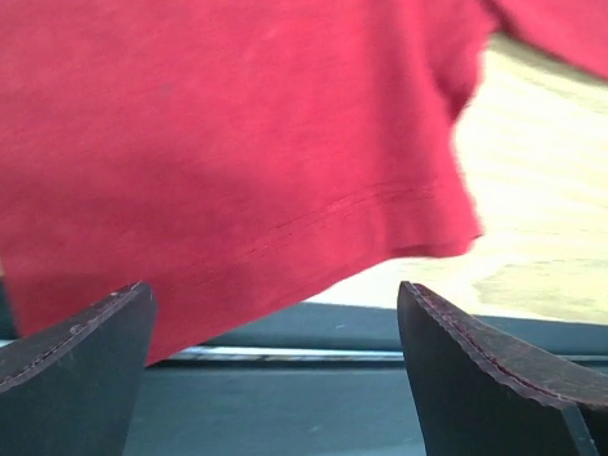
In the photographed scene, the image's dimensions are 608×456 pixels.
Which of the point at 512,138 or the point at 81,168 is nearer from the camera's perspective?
the point at 81,168

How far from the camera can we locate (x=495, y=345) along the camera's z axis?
95 mm

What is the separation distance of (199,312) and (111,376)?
59 mm

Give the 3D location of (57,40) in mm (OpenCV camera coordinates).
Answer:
(-69, -52, 139)

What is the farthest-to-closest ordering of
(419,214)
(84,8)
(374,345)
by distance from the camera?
1. (374,345)
2. (419,214)
3. (84,8)

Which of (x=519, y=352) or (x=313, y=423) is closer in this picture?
(x=519, y=352)

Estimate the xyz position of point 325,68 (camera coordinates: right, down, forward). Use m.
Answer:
(0.007, -0.055, 0.177)

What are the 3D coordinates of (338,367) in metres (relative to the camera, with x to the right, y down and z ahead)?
(0.014, 0.059, 0.213)

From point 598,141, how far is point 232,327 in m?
0.202

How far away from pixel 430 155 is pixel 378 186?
0.023 meters

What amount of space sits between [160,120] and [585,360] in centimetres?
27.2

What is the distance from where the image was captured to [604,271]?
0.278 m

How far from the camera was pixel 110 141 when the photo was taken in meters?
0.150

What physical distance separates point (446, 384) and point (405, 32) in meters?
0.129

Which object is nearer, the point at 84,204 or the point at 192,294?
the point at 84,204

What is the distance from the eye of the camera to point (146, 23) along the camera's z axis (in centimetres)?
14.8

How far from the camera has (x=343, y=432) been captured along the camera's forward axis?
220mm

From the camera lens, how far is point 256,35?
0.537 ft

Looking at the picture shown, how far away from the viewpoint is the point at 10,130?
0.454 ft

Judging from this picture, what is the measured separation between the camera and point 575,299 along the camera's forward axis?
0.890ft

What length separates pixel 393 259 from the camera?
0.209m

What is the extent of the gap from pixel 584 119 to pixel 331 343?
0.533ft

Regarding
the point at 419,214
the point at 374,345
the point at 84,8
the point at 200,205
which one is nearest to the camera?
the point at 84,8
